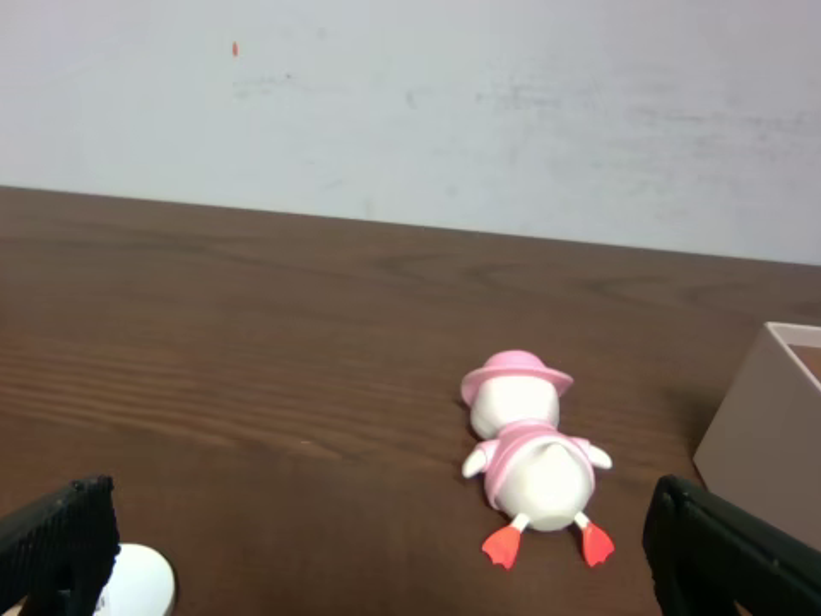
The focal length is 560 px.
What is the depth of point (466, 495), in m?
0.306
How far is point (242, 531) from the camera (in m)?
0.276
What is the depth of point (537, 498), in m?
0.267
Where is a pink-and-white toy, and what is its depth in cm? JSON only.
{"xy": [534, 462], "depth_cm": 27.0}
